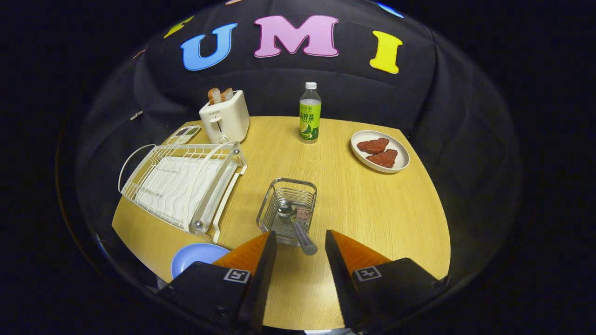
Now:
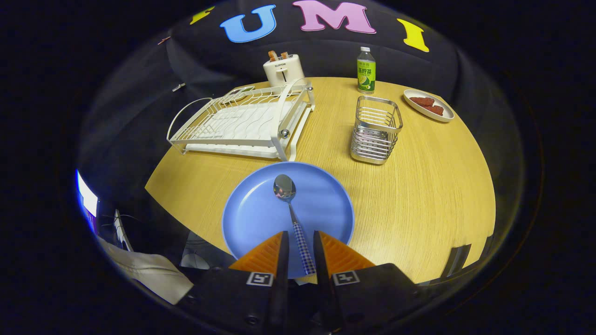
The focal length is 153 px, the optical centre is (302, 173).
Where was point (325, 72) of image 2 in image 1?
[272, 110]
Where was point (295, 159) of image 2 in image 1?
[218, 236]
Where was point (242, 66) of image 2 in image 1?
[194, 99]
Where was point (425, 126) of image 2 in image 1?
[368, 182]
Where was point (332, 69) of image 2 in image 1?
[280, 106]
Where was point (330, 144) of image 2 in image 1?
[251, 221]
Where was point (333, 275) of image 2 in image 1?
on the gripper
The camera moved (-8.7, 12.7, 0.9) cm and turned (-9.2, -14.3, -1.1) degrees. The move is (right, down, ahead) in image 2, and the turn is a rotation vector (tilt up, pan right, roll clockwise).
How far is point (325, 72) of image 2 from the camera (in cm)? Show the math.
Same point in image 1: (272, 110)
Lens distortion: too large to triangulate
Depth ≈ 58.9 cm
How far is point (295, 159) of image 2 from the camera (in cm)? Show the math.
Same point in image 1: (218, 236)
Lens distortion: too large to triangulate
Depth ≈ 29.6 cm
